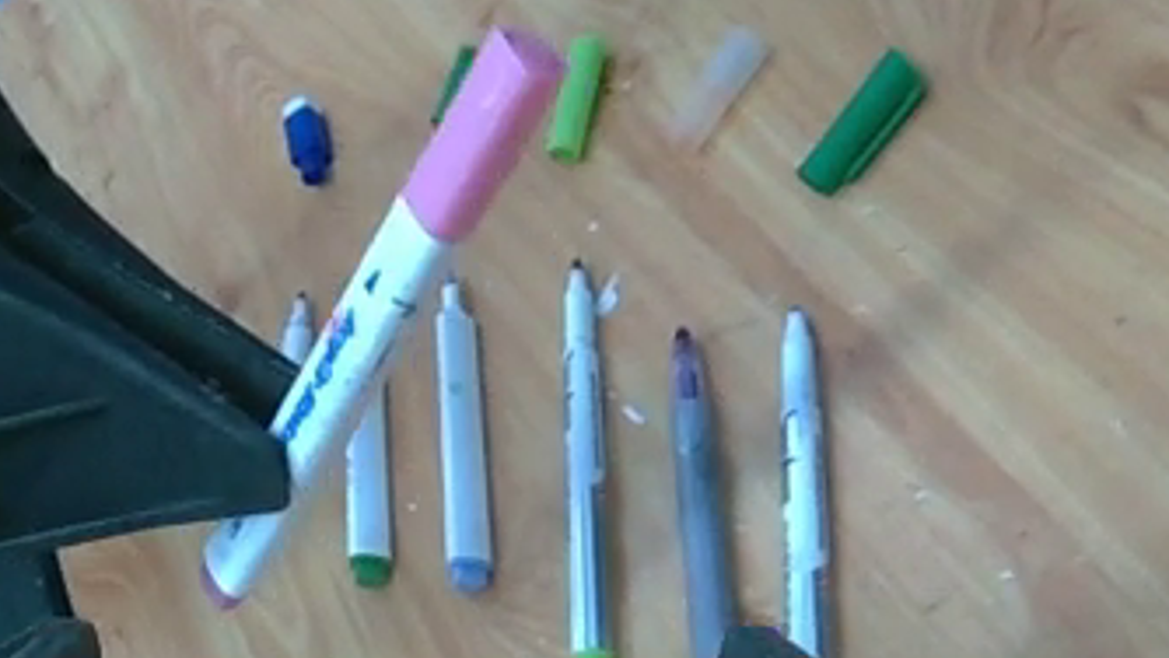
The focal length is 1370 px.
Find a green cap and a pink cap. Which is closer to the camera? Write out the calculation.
Green cap: at (887, 92), depth ≈ 36.2 cm
Pink cap: at (516, 75), depth ≈ 18.5 cm
Compare the depths: 18.5 < 36.2
Closer to the camera: pink cap
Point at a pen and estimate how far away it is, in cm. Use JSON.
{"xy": [701, 530], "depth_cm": 34.9}
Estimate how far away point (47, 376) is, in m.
0.236
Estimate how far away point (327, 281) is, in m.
0.489
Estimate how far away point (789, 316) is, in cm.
35.9
